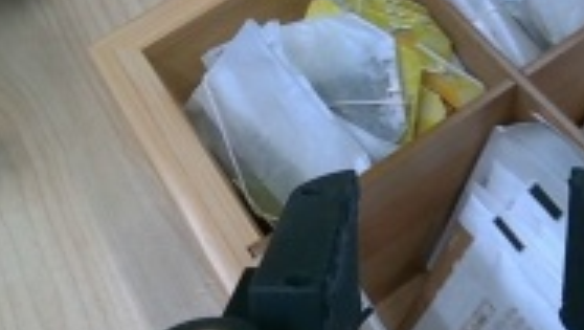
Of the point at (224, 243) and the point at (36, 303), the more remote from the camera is the point at (36, 303).
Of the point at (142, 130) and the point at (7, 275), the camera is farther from the point at (7, 275).
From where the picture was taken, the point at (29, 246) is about 26 centimetres away.
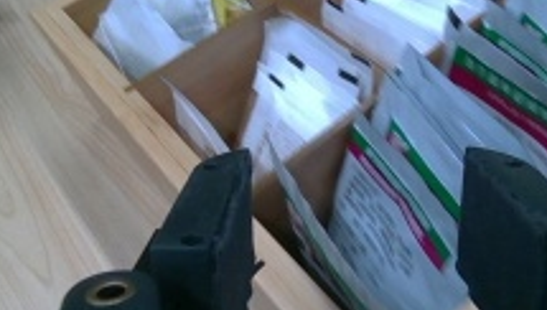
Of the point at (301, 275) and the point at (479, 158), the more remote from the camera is the point at (301, 275).
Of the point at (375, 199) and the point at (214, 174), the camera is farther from the point at (375, 199).
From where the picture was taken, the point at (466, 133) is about 15 centimetres away.
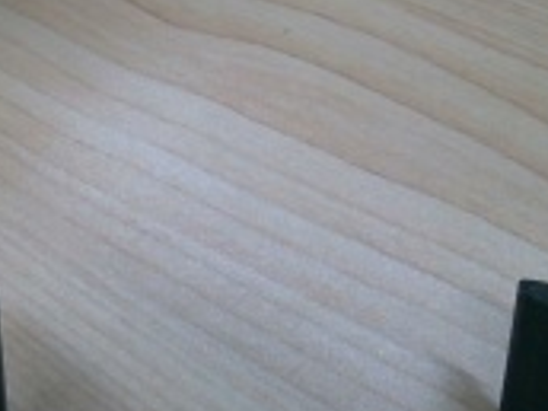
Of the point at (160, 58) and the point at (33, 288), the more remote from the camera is the point at (160, 58).
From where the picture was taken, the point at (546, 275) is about 12 centimetres away.
